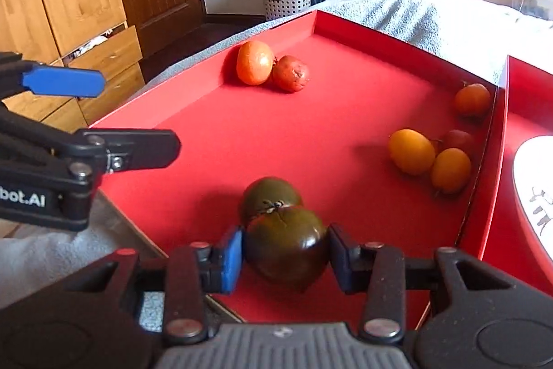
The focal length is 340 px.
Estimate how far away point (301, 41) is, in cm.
39.5
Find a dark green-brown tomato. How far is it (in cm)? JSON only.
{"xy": [286, 248], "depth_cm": 12.3}
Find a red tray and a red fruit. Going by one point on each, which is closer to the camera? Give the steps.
Red tray: at (197, 136), depth: about 26.6 cm
Red fruit: at (291, 73), depth: about 30.4 cm
Compare the depths: 26.6 < 30.4
Closer to the camera: red tray
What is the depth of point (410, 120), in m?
0.301
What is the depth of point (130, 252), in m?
0.087
